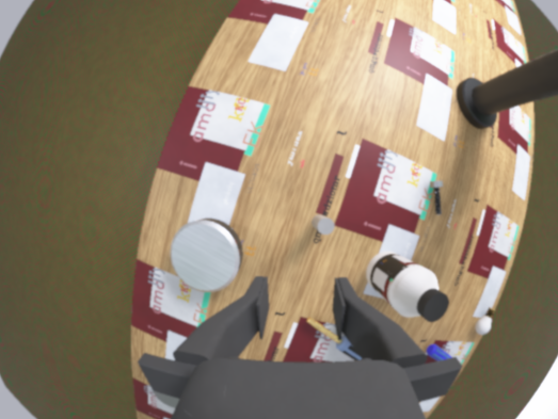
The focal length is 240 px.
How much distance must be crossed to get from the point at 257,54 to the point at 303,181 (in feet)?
0.615

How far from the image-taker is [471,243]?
0.284 meters

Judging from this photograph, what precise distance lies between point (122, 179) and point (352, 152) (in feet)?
4.022

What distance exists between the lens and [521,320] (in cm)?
110.6

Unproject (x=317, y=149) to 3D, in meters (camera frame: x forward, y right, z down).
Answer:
(0.280, 0.046, -0.073)

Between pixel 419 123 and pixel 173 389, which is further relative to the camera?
pixel 419 123

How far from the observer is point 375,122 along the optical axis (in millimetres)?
277

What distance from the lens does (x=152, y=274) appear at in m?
0.289

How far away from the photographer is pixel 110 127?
3.468 feet

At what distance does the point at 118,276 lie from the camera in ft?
3.596

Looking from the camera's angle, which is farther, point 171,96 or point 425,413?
point 171,96

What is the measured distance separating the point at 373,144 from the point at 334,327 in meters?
0.253

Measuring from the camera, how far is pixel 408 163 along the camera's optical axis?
0.280 meters

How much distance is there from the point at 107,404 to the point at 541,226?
4031 mm

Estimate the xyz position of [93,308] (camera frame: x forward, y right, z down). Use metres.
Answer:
(1.109, -1.224, 0.610)

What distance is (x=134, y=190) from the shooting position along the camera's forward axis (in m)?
1.073

